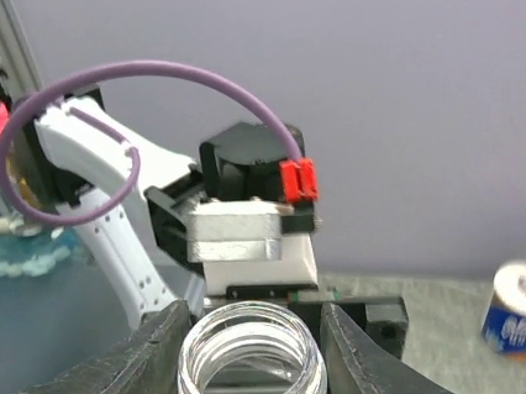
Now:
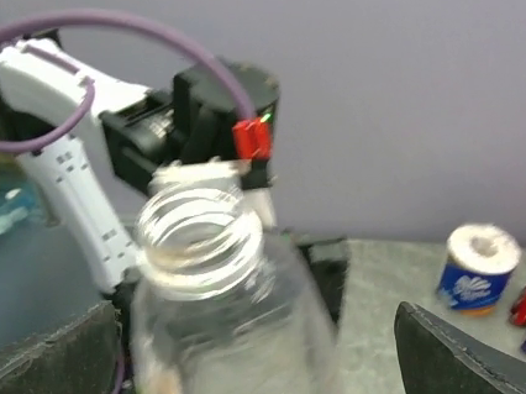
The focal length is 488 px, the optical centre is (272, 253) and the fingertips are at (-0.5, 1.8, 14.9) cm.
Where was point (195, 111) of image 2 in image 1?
[221, 168]
